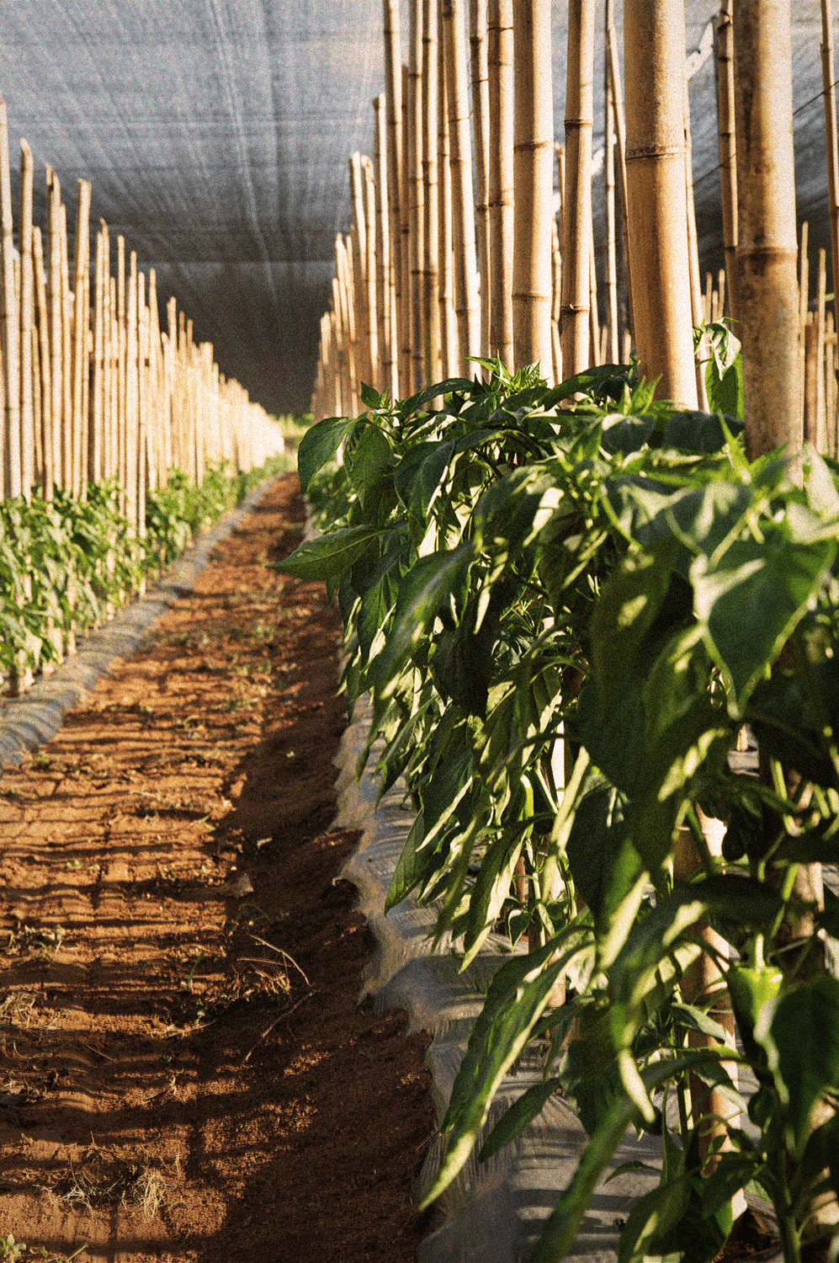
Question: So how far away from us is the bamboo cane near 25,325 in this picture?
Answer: 466 centimetres

